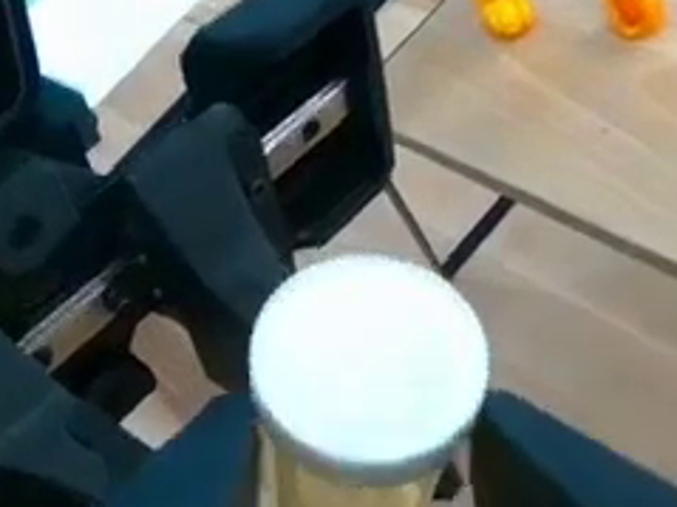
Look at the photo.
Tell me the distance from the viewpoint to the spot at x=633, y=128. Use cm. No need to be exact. 36 cm.
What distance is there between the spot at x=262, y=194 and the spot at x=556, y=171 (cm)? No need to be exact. 21 cm.
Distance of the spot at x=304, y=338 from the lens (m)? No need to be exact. 0.10 m.
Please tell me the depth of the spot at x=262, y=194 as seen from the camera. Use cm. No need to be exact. 17 cm.
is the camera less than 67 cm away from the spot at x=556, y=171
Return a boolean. True
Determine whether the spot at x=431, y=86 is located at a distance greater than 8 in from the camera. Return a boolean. True
